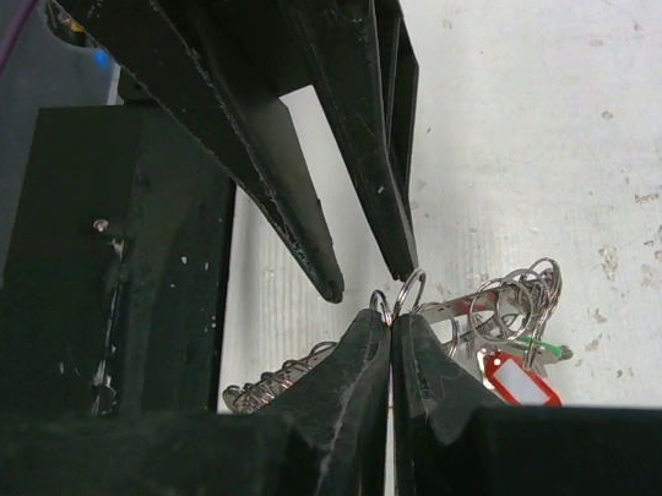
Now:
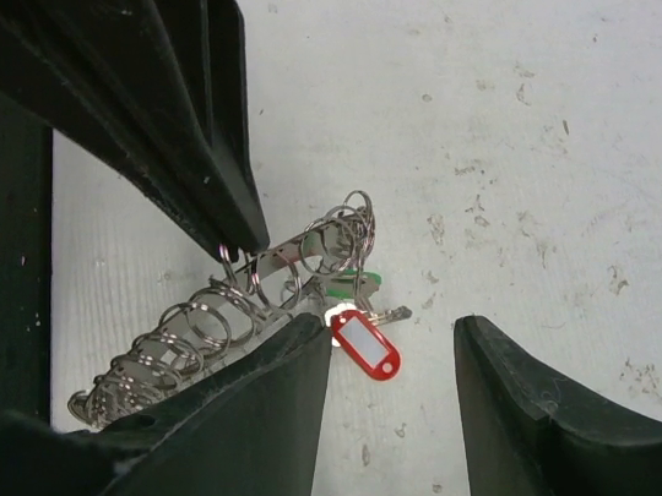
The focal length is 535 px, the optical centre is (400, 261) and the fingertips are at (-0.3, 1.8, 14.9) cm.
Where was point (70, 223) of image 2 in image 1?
[247, 234]
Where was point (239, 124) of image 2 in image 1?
[405, 142]
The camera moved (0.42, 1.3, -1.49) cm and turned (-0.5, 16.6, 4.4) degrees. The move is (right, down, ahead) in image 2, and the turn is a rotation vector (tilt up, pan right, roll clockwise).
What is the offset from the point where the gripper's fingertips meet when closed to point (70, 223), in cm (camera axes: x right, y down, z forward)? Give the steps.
In image 1: (247, 234)
Lens distortion: small
Without the rotation = (247, 234) rotated by (0.5, -16.6, -4.4) degrees = (56, 245)
Disparity in y = 245 - 223 = 22 px
Pixels from centre = 245 - 261 = -16 px
Depth = (focal length × move down - pixels from centre × move ahead) / disparity = (535 × 1.3 - (-16) × (-1.49)) / 22 = (695.5 - 23.84) / 22 = 671.66 / 22 = 30.5 cm
Right of the camera ≈ -19.1 cm
Down from the camera ≈ -2.2 cm
Offset = (right, down, depth) - fingertips = (-19.1, -2.2, 30.5) - (-0.3, 1.8, 14.9) = (-18.8, -4.0, 15.6) cm
Between the fingers? no
